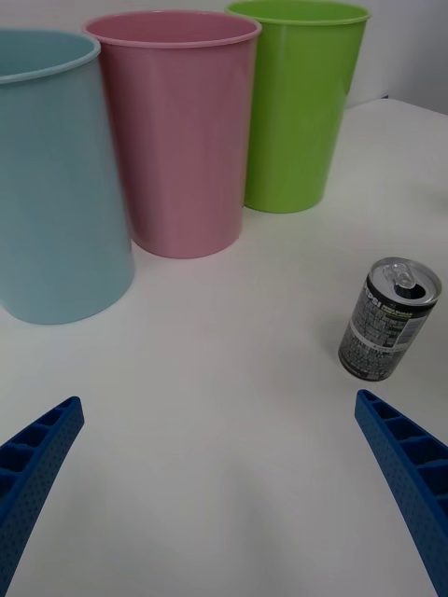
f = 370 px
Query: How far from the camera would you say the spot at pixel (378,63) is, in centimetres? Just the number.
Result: 79.7
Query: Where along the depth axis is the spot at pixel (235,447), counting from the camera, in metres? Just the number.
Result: 0.286
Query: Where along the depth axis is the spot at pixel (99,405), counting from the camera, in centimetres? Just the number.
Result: 31.3
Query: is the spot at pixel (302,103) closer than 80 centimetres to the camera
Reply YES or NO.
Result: YES
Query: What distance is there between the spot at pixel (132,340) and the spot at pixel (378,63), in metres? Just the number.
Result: 0.830
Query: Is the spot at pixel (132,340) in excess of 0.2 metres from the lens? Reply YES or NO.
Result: YES
